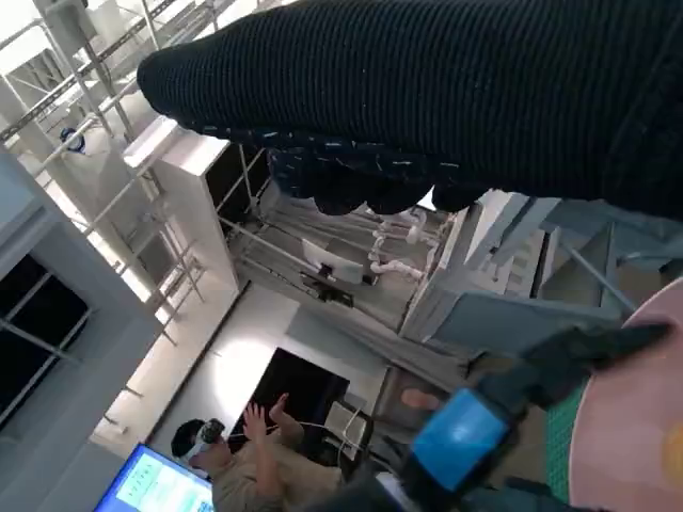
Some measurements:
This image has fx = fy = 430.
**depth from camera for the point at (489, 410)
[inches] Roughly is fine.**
8 inches

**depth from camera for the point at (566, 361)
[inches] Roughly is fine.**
8 inches

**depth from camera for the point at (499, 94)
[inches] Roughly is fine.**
3 inches

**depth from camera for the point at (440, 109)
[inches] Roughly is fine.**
4 inches

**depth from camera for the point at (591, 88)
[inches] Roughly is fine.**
3 inches

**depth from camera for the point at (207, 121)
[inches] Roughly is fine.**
4 inches

